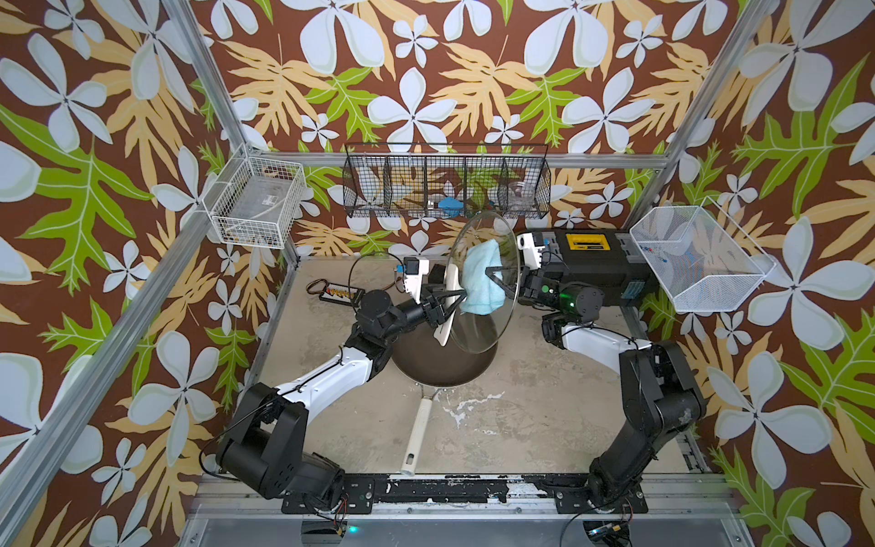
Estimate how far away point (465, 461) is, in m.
0.806
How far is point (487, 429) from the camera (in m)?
0.851
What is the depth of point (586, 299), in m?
0.631
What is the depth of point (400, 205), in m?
1.110
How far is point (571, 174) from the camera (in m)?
1.011
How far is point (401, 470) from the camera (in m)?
0.680
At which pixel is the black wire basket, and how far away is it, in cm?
(427, 180), 98.6 cm
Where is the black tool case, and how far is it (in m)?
(613, 259), 0.999 m
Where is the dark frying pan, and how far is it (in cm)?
(433, 365), 90.7 cm
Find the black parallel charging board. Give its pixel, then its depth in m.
(333, 293), 1.108 m
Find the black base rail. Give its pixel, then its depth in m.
(352, 494), 0.753 m
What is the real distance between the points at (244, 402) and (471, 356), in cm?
57.7
